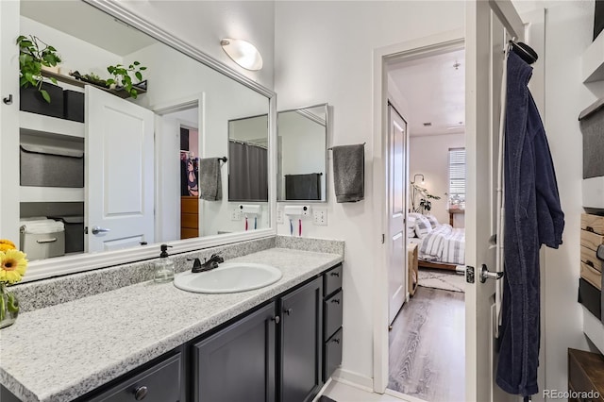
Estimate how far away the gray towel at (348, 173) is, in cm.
182.5
